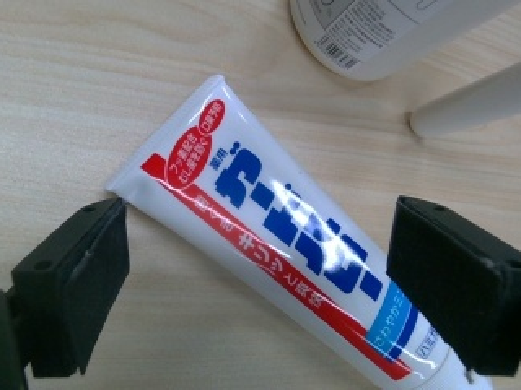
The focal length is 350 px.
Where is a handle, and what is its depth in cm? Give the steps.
Pixel: (499, 90)
Opposite edges: (486, 76), (504, 118)
Span in pixels = √((504 − 486)² + (118 − 76)²) = 46 px
Real span ≈ 1.8 cm
Depth = focal length × real span ÷ span in pixels = 350 × 1.8 ÷ 46 = 13.7 cm
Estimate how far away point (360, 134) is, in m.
0.173
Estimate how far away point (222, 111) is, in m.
0.129
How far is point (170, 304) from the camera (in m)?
0.134
